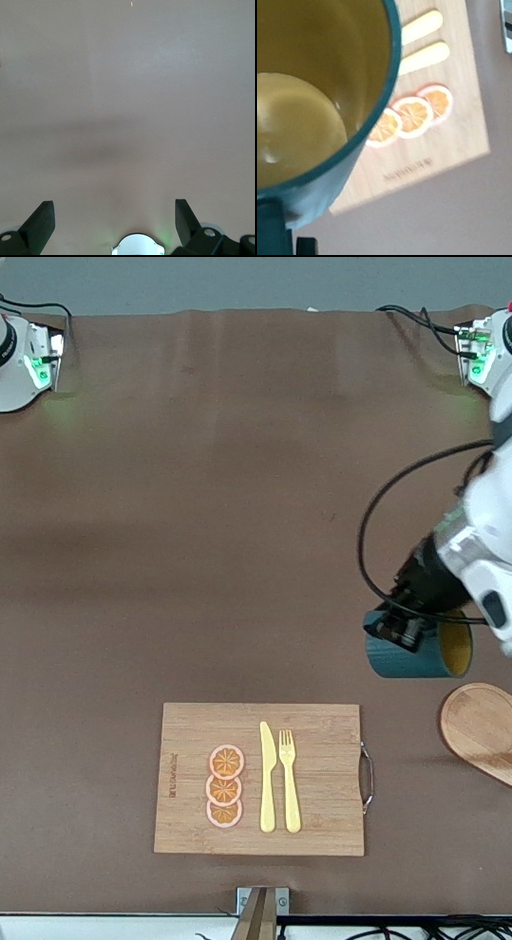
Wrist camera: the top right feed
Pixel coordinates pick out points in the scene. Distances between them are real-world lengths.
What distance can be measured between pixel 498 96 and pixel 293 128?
498mm

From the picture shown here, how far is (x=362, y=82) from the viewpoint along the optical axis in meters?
0.156

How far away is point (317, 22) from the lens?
0.510 ft

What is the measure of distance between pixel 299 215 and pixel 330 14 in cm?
6.6

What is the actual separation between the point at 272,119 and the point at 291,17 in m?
0.050

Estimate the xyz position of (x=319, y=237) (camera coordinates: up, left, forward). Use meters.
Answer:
(-0.162, 0.096, 0.660)

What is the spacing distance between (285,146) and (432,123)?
43.6 cm

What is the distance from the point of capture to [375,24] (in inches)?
5.12

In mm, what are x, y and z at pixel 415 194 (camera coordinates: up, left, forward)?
(-98, -43, 684)

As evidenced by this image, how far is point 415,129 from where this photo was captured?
1.977 feet

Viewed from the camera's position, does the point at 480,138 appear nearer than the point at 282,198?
No

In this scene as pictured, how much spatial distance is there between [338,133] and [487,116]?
1.607ft

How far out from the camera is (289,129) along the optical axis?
18.9 cm

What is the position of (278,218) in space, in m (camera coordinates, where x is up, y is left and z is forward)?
(-0.022, 0.026, 0.107)

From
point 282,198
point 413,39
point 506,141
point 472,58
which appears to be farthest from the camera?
point 506,141

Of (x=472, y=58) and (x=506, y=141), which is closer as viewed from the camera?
(x=472, y=58)

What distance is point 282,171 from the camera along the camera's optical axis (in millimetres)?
183

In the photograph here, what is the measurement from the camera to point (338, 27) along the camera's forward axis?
151 millimetres

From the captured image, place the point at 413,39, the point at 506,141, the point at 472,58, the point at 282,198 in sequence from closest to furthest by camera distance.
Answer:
the point at 282,198 < the point at 413,39 < the point at 472,58 < the point at 506,141

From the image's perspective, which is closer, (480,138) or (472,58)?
(472,58)

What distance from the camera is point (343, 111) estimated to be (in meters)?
0.191

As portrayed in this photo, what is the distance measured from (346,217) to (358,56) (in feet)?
1.752

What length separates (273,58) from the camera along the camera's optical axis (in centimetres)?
18.3
